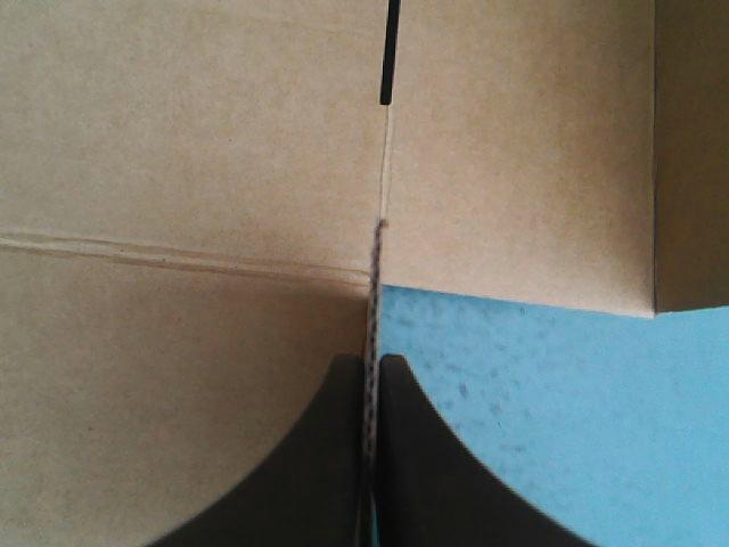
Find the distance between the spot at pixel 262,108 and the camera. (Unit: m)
Around 0.207 m.
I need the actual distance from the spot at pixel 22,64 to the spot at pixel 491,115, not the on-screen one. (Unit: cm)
My estimate is 17.0 cm.
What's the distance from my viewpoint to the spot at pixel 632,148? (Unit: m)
That's 0.240 m.
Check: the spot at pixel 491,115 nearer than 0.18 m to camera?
nope
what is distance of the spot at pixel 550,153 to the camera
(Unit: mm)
232 mm or so.
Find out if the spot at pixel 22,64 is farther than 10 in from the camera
nope
